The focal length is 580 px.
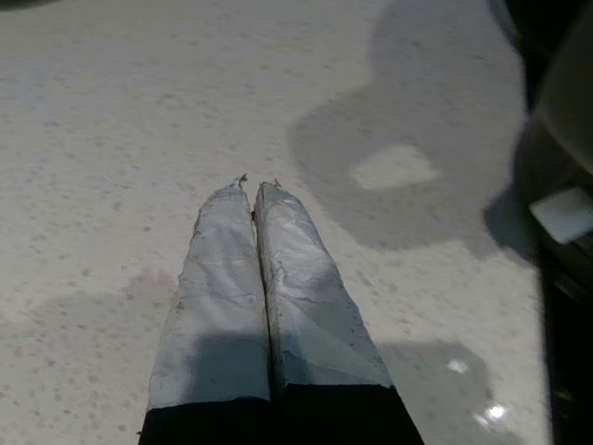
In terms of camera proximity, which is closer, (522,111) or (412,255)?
(412,255)

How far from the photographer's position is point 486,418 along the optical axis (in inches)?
9.90

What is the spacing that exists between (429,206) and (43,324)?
0.195 metres

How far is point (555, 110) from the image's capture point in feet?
0.553

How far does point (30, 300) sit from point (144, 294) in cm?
5.5

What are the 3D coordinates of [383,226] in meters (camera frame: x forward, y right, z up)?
(0.293, 0.041, -0.002)

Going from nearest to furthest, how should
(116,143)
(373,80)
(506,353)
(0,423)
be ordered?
(0,423)
(506,353)
(116,143)
(373,80)

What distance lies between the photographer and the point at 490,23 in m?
0.365

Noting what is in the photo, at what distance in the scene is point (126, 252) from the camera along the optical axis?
10.89 inches

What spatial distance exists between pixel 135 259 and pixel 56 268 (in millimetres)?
40

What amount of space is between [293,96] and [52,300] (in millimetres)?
171

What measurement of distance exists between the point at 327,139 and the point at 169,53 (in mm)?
111

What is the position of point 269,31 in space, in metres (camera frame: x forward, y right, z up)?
(0.354, -0.017, 0.115)

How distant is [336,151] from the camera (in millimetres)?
314

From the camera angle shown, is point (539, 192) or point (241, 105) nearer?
point (539, 192)

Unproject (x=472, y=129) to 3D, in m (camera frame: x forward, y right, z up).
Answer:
(0.326, 0.091, 0.049)

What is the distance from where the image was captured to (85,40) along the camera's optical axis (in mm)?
344

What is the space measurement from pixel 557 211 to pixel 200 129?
175 millimetres

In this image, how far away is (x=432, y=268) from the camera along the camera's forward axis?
0.931ft

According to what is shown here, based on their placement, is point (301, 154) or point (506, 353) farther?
point (301, 154)

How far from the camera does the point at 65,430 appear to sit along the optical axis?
0.235 meters

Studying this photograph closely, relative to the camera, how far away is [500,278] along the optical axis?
0.284 meters

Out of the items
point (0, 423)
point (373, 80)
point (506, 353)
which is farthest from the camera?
point (373, 80)
